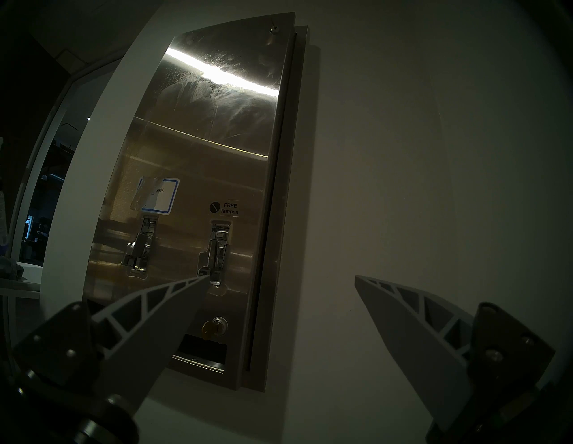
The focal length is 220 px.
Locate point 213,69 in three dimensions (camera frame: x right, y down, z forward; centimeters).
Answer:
(-13.2, -28.6, 38.1)

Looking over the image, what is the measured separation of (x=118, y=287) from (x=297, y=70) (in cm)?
49.8

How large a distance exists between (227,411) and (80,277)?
38.7 cm

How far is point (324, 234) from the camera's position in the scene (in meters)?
0.312

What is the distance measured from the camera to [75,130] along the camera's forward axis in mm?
2626

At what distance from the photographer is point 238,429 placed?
0.815ft

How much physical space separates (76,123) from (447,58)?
4.012 meters

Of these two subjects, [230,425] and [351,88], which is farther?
[351,88]

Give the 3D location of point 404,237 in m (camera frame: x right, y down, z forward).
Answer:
(0.170, 0.024, 0.291)

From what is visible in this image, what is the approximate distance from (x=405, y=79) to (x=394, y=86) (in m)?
0.033

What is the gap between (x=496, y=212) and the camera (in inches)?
10.76

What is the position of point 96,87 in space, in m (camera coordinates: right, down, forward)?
(-2.015, -1.432, 1.885)

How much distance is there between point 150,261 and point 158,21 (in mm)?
892

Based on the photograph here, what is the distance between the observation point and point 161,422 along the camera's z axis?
264 millimetres

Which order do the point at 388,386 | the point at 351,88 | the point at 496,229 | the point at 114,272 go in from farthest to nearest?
the point at 351,88 → the point at 114,272 → the point at 496,229 → the point at 388,386

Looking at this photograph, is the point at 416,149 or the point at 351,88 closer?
the point at 416,149

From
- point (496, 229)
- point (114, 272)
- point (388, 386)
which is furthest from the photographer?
point (114, 272)

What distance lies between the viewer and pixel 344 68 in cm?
39.5

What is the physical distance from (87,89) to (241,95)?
9.464ft

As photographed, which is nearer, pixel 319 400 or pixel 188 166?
pixel 319 400

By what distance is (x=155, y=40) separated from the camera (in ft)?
1.879

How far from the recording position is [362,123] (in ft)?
1.161

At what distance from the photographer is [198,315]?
266mm
